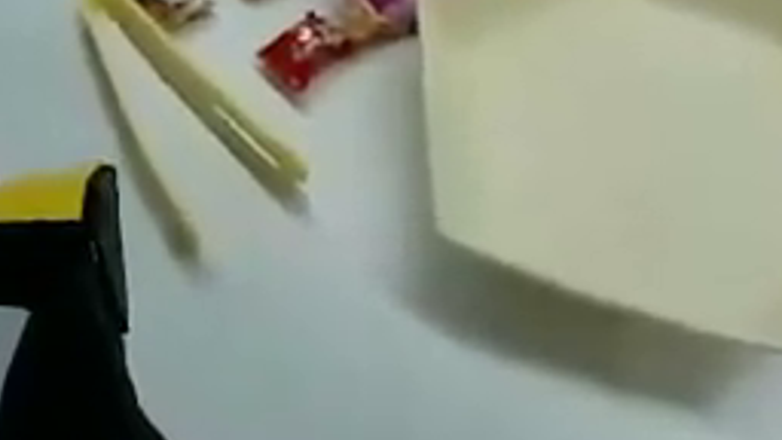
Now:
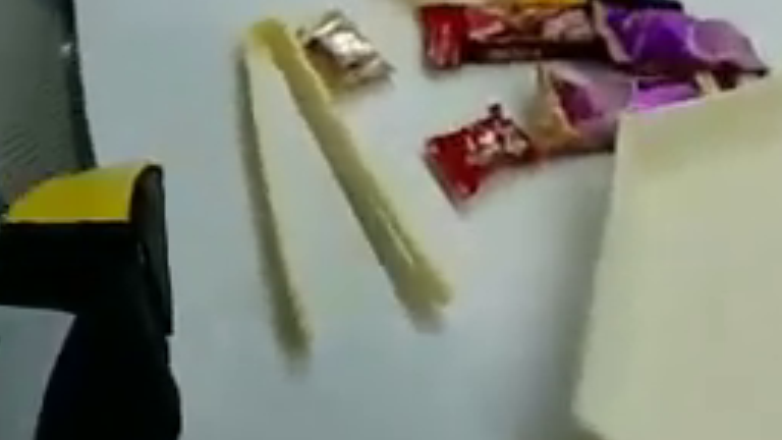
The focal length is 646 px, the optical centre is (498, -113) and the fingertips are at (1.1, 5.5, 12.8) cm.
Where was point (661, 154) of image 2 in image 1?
[463, 17]
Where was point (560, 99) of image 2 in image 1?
out of view
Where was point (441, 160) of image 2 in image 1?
[272, 65]
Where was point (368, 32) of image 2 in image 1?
out of view
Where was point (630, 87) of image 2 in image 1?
out of view
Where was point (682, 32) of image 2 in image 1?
out of view
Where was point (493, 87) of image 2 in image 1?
out of view
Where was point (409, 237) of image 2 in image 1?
[261, 136]
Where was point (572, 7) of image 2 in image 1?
out of view
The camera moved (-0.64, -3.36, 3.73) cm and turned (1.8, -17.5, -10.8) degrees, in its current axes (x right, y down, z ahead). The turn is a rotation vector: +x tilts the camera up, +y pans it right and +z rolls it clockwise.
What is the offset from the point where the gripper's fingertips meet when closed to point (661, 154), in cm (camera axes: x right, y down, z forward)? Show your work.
Match in image 1: (463, 17)
Lens distortion: too large to triangulate
Estimated depth ≈ 22.7 cm
Right of the camera ≈ 6.2 cm
Down from the camera ≈ 10.2 cm
Offset = (right, down, depth) - fingertips = (6.2, 10.2, 22.7) - (1.1, 5.5, 12.8) = (5.1, 4.7, 9.9) cm
Is that point where the fingertips would close? no
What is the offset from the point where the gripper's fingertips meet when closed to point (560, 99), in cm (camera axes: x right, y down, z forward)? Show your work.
Match in image 1: out of view, so can't triangulate
Estimated depth ≈ 25.3 cm
Right of the camera ≈ 2.5 cm
Down from the camera ≈ 8.6 cm
Offset = (right, down, depth) - fingertips = (2.5, 8.6, 25.3) - (1.1, 5.5, 12.8) = (1.4, 3.1, 12.5) cm
Is that point where the fingertips would close? no
